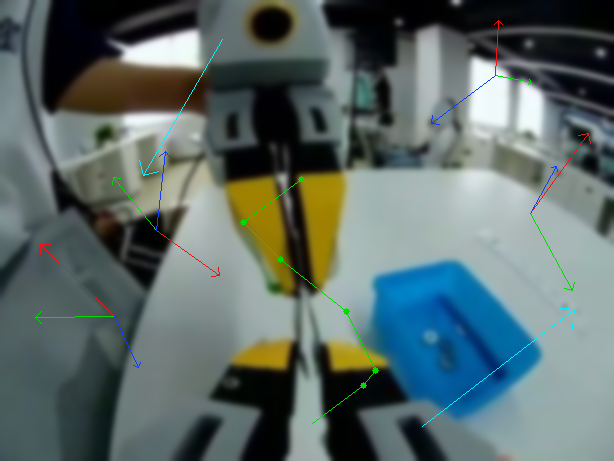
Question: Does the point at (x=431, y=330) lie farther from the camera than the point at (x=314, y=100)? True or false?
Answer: True.

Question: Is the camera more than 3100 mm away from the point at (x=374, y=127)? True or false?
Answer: False.

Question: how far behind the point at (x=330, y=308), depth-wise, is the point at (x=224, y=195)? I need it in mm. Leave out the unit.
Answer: 325

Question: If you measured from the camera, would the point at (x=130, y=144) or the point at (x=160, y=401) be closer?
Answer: point at (x=160, y=401)

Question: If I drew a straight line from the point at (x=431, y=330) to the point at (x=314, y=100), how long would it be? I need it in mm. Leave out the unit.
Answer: 255

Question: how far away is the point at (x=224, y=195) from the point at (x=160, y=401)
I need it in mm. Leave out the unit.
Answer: 515

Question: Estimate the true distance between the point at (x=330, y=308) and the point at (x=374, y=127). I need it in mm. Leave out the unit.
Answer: 2131

